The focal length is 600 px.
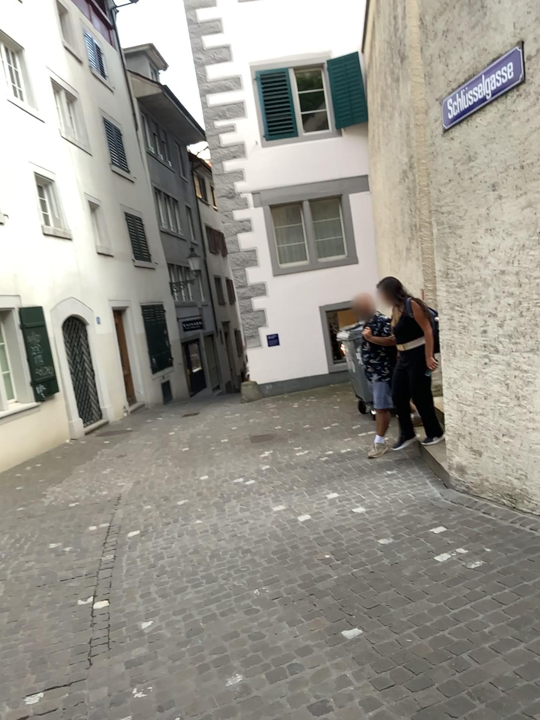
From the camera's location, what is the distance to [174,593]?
3693mm

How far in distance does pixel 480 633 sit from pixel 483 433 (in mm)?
1671

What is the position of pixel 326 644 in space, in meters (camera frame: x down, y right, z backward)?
(1.30, 0.26, -2.68)

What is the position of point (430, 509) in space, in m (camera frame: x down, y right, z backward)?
(1.08, 1.11, -4.12)

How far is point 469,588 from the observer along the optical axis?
2.88m

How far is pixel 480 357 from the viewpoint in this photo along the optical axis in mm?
3867

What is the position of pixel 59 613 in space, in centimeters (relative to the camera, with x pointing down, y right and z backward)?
(165, -132, -379)

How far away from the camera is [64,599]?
13.1 feet

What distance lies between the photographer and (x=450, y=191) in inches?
157

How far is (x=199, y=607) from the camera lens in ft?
11.2

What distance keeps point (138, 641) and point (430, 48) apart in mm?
4134

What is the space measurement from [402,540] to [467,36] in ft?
10.2

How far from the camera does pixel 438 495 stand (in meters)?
4.34

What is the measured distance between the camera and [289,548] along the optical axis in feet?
13.2

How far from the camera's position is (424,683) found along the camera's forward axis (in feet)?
7.27

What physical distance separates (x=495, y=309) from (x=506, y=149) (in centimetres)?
93
